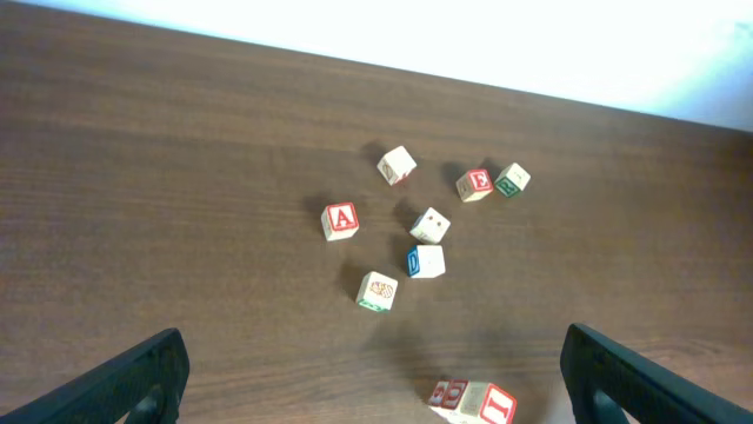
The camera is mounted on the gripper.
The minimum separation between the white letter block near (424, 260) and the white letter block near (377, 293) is 3.0 cm.
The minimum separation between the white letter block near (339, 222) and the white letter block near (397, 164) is 7.2 cm.
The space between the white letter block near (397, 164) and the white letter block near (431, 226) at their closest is 4.9 cm.
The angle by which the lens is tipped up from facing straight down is 30 degrees.
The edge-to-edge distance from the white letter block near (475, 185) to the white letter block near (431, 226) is 6.2 cm.
